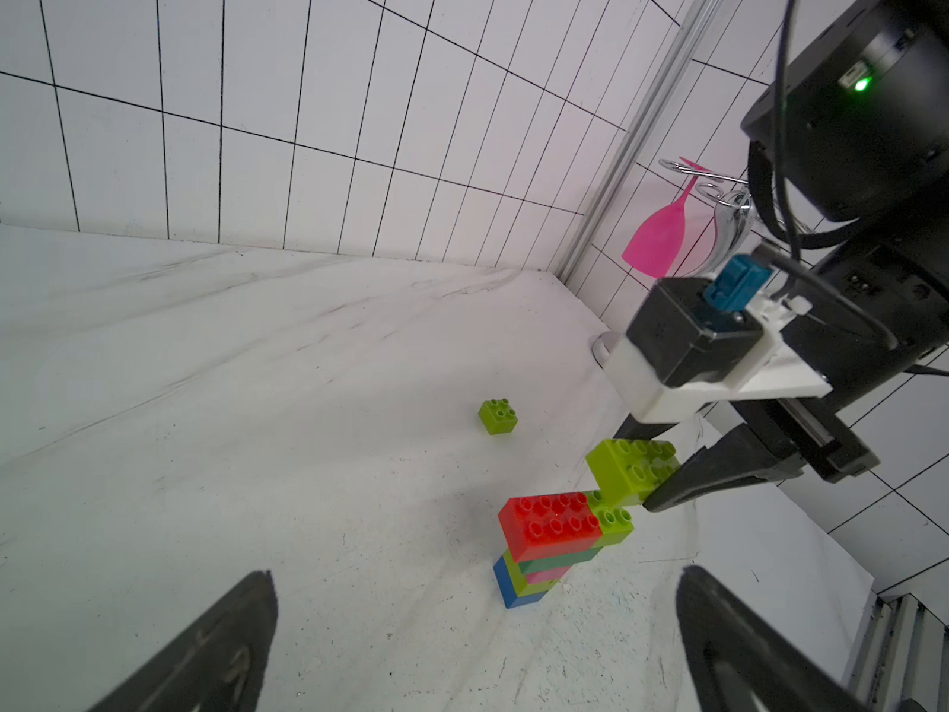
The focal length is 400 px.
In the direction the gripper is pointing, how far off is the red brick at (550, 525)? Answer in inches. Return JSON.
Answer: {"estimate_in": 4.8}
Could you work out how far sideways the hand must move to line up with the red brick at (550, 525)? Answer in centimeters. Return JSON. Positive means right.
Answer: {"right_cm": 5.4}
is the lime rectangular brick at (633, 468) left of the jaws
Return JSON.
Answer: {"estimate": false}
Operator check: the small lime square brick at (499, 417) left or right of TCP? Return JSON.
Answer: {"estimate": "right"}
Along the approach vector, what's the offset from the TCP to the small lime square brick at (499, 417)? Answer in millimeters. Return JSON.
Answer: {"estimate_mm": 294}
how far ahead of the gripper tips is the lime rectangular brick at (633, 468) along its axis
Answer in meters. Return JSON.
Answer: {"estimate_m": 0.113}
